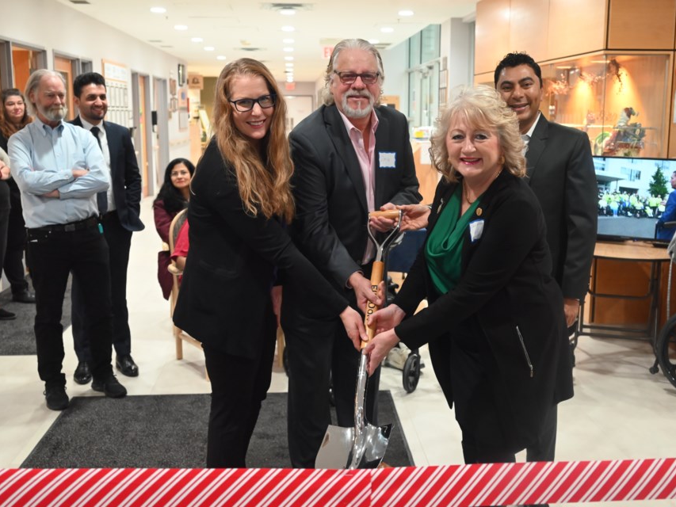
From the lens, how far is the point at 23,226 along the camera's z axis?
5861mm

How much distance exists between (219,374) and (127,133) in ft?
7.33

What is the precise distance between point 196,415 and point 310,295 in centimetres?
153

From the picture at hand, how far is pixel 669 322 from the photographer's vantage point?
12.9 feet

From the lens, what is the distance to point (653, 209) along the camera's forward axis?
4.70 m

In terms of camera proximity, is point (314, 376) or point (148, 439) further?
point (148, 439)

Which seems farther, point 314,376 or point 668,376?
point 668,376

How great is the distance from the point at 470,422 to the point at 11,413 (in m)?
2.64

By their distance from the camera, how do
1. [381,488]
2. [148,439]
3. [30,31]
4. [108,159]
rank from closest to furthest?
[381,488]
[148,439]
[108,159]
[30,31]

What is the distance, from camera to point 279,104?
7.13 feet

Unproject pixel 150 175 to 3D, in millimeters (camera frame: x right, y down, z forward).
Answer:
(-3558, -1480, 13747)

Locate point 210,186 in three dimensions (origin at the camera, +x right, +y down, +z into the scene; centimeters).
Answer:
(-37, -19, 207)

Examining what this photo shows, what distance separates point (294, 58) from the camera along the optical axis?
57.2 feet

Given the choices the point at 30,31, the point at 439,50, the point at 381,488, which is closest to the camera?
the point at 381,488

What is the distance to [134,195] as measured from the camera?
402 centimetres

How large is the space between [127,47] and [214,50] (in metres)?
3.47

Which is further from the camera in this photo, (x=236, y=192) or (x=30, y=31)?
(x=30, y=31)

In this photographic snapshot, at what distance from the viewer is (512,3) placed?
23.0ft

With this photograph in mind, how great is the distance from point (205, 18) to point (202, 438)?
26.2 ft

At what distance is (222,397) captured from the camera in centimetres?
228

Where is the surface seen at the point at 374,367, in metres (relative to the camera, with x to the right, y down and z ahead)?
(0.10, 0.32, 2.02)

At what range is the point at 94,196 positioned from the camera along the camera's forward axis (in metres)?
3.62

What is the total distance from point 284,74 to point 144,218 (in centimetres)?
1467
